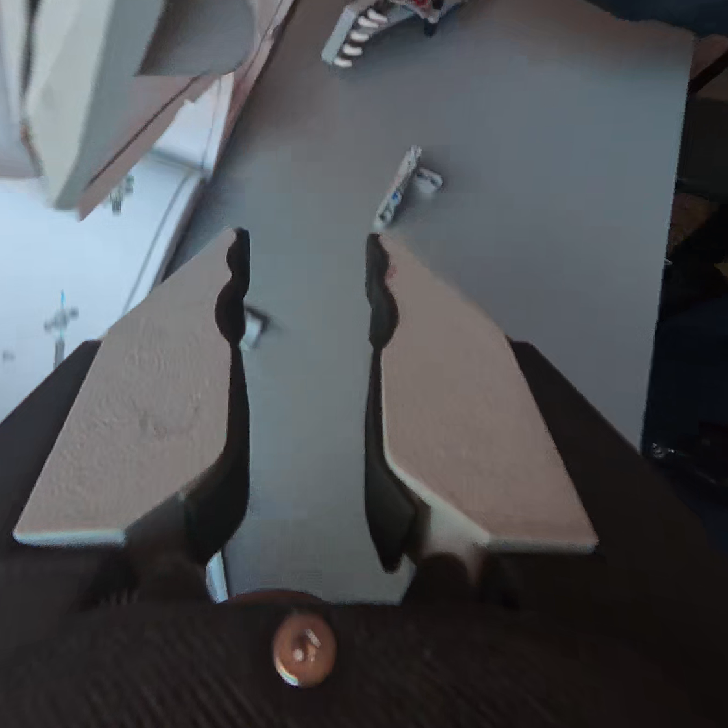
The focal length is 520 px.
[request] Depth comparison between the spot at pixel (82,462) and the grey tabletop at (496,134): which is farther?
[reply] grey tabletop at (496,134)
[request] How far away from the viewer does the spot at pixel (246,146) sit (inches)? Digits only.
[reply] 10.0
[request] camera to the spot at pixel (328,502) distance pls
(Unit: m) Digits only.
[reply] 0.233
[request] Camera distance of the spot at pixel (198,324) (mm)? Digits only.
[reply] 94
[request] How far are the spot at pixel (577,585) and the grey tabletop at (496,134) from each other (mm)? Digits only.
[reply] 275
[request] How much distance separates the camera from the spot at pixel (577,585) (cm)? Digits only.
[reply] 6.6
